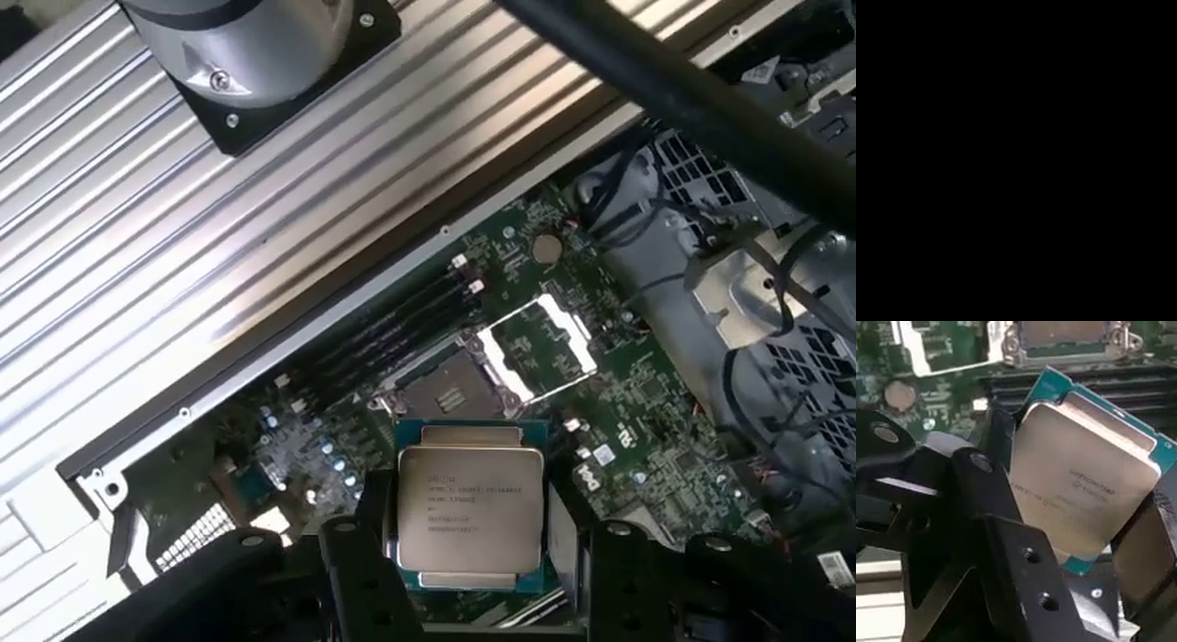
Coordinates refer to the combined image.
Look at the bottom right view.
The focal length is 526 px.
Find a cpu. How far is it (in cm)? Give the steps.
Position in the image: (1078, 479)
Edge pixels: (1017, 419), (1133, 512)
Size in pixels = √((1133 - 1017)² + (512 - 419)²) = 149 px
True size ≈ 4.1 cm
Distance = focal length · true size / size in pixels = 526 · 4.1 / 149 = 14.5 cm
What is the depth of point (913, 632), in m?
0.10
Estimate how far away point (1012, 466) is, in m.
0.14
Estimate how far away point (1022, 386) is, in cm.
35.9
